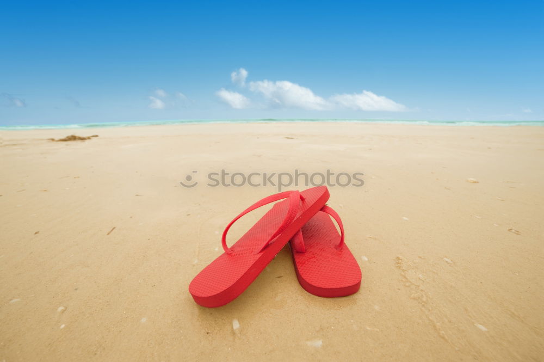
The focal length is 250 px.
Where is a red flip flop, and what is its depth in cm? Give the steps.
Position in the image: (255, 246)
Opposite edges: (197, 302), (325, 186)
Size in pixels = sqrt((325 - 197)**2 + (302 - 186)**2) = 173 px
Real size ~ 24.3 cm
Depth = focal length * real size / size in pixels = 250 * 24.3 / 173 = 35.1 cm
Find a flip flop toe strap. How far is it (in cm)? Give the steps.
Position in the image: (263, 202)
Opposite edges: (222, 244), (302, 196)
Size in pixels = sqrt((302 - 222)**2 + (244 - 196)**2) = 93 px
Real size ~ 13.8 cm
Depth = focal length * real size / size in pixels = 250 * 13.8 / 93 = 37.1 cm
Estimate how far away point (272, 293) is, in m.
0.33
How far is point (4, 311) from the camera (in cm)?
31.0
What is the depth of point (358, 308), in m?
0.31
